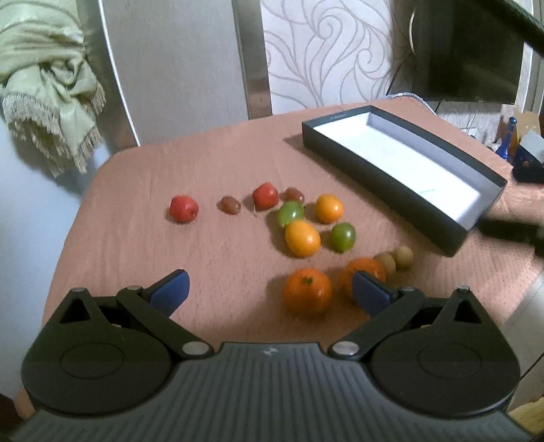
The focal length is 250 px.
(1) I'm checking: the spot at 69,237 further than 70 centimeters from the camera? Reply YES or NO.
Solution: NO.
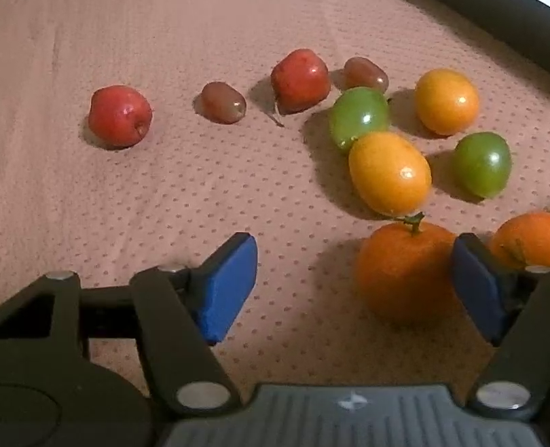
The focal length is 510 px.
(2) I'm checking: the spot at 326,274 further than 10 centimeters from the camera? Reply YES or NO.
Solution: YES.
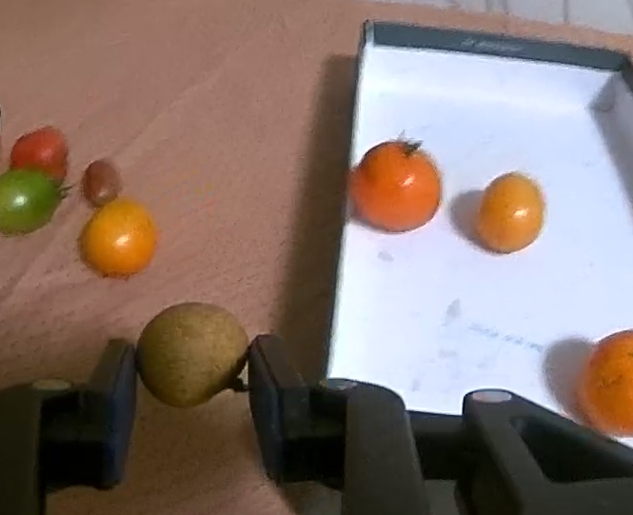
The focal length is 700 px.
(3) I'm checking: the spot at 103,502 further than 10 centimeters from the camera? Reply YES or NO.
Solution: YES.
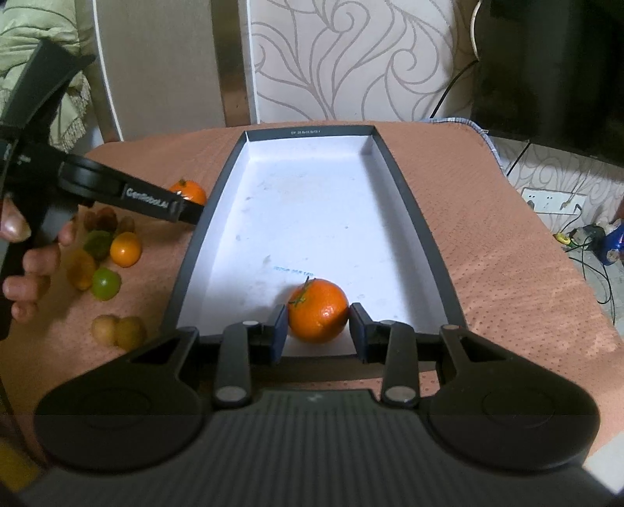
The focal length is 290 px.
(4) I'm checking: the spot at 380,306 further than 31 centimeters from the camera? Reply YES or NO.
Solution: NO.
